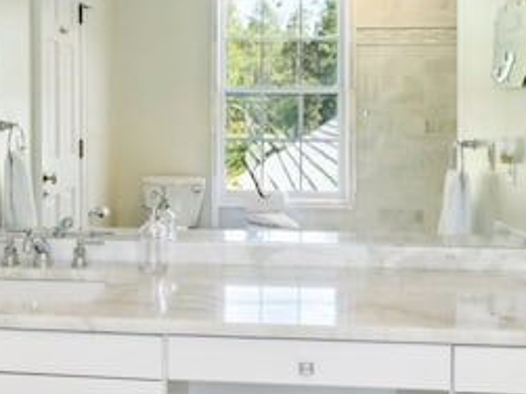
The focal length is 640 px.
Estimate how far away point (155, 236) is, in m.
1.991
